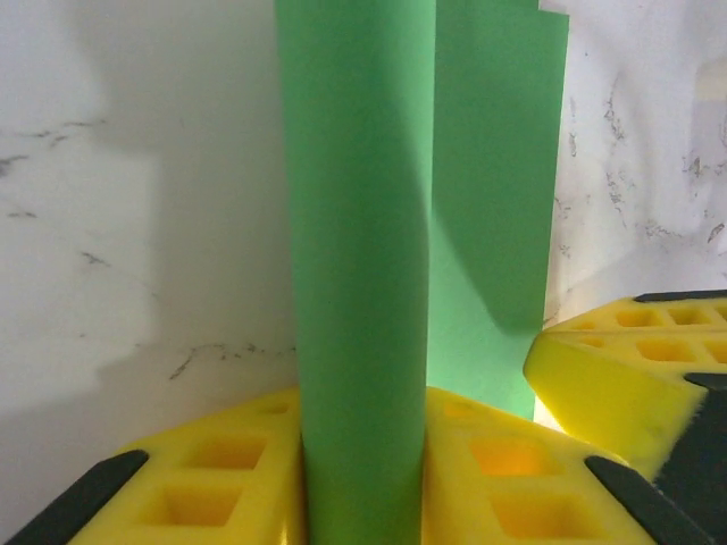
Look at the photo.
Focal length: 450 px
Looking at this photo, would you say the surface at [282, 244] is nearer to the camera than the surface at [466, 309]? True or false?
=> True
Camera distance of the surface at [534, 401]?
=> 13 cm
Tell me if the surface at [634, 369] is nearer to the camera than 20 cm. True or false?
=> True
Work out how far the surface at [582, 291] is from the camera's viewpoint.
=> 14 cm
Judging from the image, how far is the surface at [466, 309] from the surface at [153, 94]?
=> 8 cm
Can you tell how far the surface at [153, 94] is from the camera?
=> 6 cm
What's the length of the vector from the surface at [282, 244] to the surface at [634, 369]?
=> 8 cm
